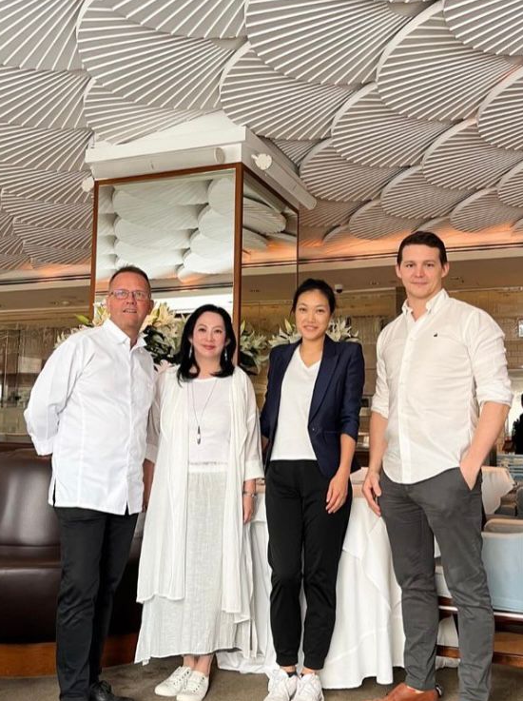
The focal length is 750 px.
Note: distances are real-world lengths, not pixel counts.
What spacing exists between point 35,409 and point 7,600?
980mm

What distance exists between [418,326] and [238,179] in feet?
9.40

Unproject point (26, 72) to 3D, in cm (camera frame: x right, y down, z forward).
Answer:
(-144, -170, 460)

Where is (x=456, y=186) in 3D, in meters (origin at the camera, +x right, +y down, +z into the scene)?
(1.70, -1.42, 6.54)

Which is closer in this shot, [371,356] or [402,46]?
[402,46]

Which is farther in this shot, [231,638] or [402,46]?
[402,46]

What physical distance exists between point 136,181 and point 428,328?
3479 mm

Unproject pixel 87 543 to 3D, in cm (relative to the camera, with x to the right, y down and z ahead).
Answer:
(-60, 67, 257)

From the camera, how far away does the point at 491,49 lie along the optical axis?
4113mm

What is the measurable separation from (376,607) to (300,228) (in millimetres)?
5477

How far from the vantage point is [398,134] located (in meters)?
5.43

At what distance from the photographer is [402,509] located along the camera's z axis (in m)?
2.77

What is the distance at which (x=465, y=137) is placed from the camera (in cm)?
550

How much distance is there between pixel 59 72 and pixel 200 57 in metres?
0.92

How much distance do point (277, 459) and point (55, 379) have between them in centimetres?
92

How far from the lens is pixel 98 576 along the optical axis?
8.59ft

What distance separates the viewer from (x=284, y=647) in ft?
9.61

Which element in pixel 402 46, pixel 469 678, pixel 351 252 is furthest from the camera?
pixel 351 252

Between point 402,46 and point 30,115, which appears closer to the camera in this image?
point 402,46

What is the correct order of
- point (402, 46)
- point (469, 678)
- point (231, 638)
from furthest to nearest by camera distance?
point (402, 46) > point (231, 638) > point (469, 678)

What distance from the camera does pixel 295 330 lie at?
4704mm

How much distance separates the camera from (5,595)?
10.1 ft

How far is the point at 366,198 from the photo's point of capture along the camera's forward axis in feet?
22.9
